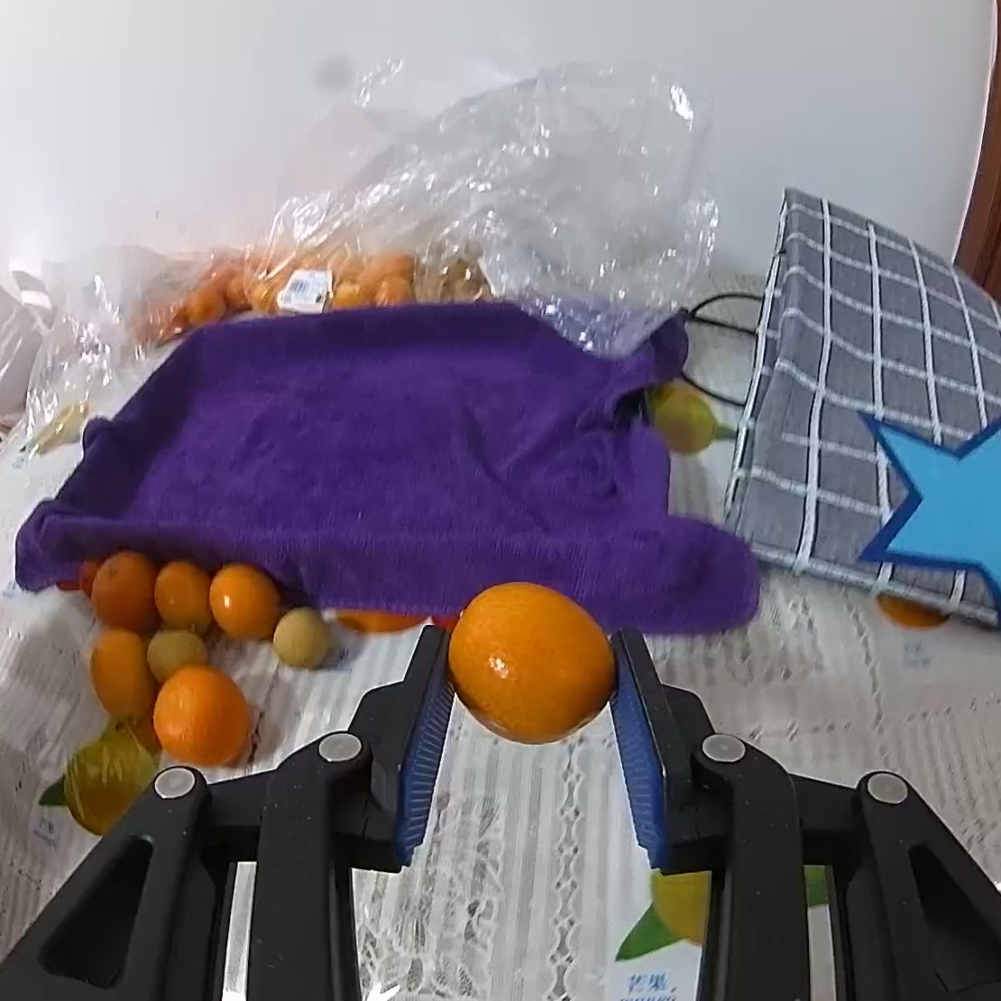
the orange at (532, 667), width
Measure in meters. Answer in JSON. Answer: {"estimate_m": 0.03}
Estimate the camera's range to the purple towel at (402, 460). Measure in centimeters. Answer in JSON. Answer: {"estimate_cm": 29}
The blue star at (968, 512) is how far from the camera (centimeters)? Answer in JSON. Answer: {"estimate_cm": 22}
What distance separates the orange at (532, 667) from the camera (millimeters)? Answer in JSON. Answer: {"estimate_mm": 101}
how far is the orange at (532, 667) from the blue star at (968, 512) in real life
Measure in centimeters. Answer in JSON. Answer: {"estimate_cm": 25}
